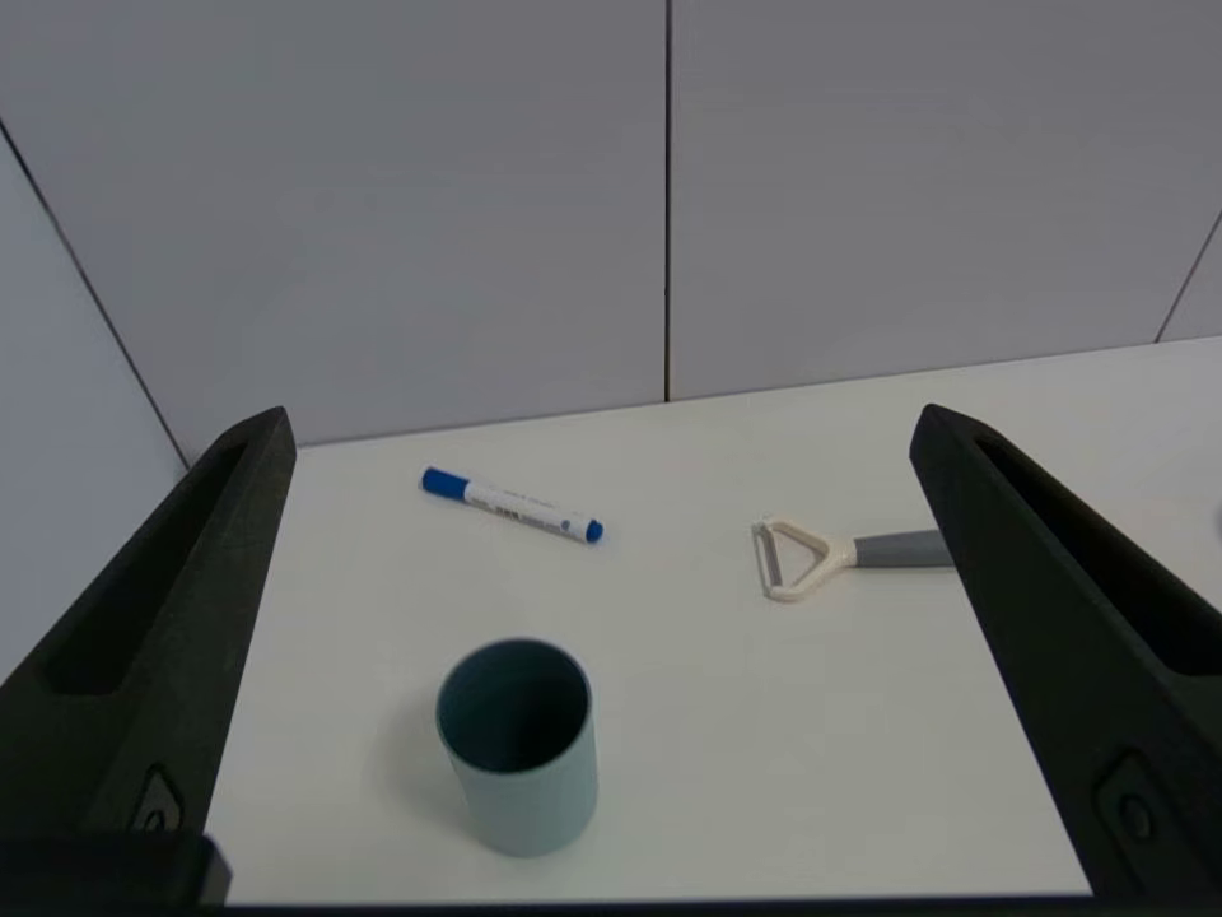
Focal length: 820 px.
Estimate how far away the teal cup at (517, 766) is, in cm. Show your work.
Real span ≈ 11.1 cm
Opposite edges: (509, 641), (524, 856)
Span in pixels = sqrt((524 - 509)^2 + (856 - 641)^2) = 216 px
Depth = focal length * real span / span in pixels = 820 * 11.1 / 216 = 42.1 cm
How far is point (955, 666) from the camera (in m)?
0.48
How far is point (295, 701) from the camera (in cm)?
50.8
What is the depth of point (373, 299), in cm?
58.7
